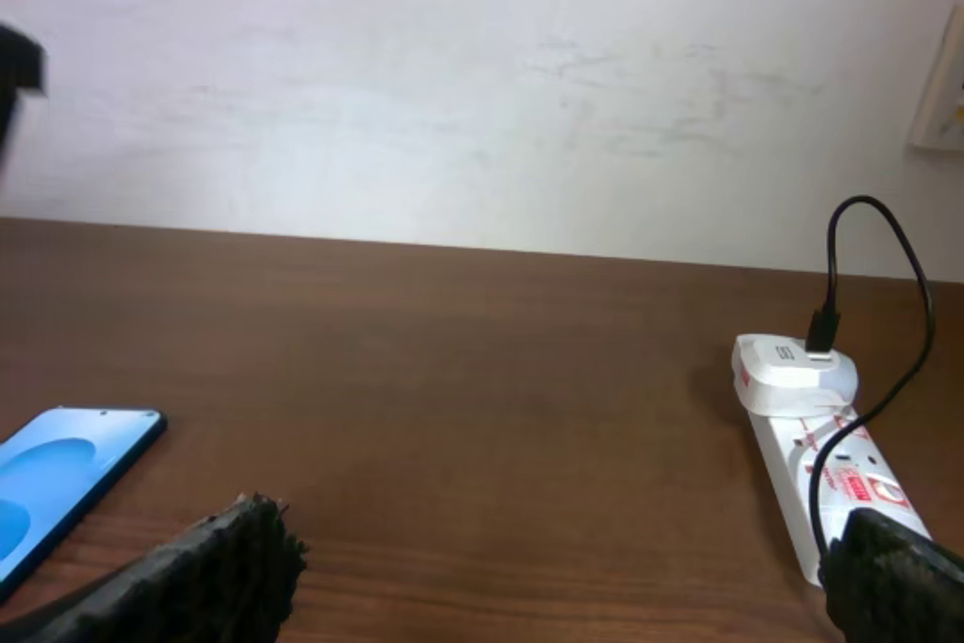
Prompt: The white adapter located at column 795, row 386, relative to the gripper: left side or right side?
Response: Right

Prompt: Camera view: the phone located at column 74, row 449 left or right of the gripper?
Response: Left

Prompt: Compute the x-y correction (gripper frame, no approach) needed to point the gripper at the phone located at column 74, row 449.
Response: Left by 10.8 inches, then down by 5.0 inches

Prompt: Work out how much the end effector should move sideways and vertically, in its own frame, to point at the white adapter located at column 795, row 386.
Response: Right by 5.4 inches, then down by 4.3 inches

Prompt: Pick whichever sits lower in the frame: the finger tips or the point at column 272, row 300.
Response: The finger tips

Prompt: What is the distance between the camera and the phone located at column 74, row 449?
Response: Roughly 12.6 inches

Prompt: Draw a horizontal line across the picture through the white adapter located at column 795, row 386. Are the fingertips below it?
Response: Yes

